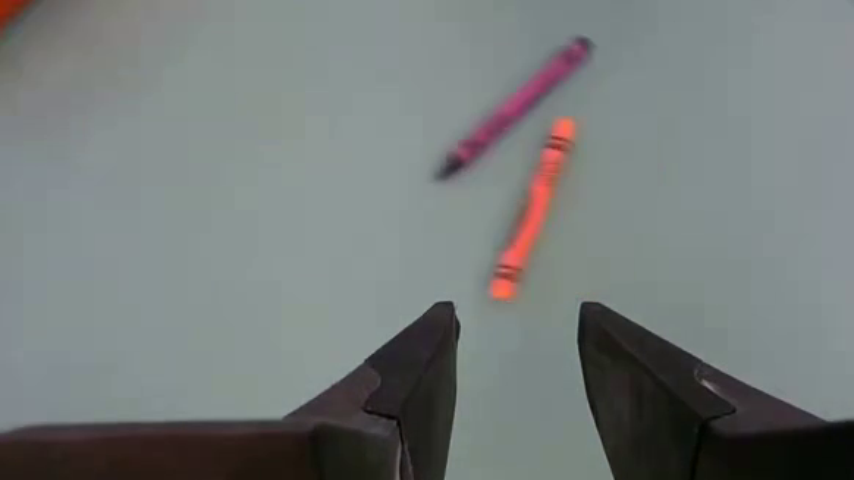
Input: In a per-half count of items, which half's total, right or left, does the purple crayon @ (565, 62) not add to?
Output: left
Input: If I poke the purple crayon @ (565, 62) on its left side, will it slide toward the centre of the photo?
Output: no
